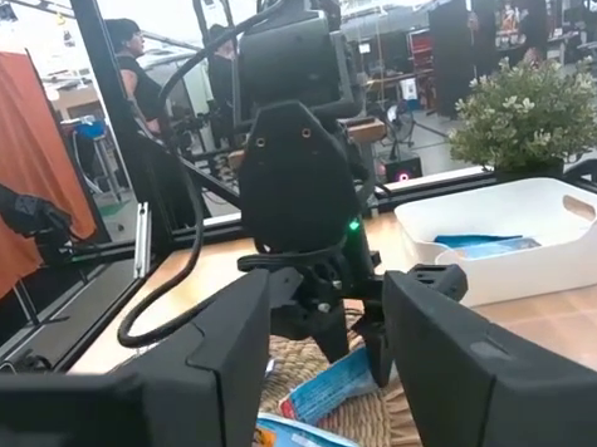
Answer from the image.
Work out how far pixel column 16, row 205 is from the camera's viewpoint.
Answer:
About 76.6 centimeters.
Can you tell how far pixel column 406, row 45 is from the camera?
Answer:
Estimated at 447.3 centimeters.
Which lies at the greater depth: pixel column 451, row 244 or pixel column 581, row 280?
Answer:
It's pixel column 451, row 244.
